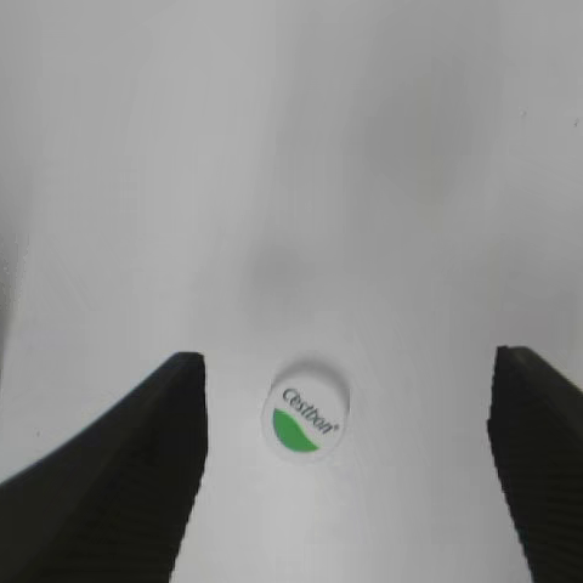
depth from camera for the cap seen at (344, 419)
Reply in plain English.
Looks like 21.8cm.
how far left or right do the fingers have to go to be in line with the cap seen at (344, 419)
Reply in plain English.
0.1cm left, roughly.
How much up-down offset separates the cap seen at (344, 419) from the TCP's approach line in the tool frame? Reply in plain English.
Offset is 6.7cm down.
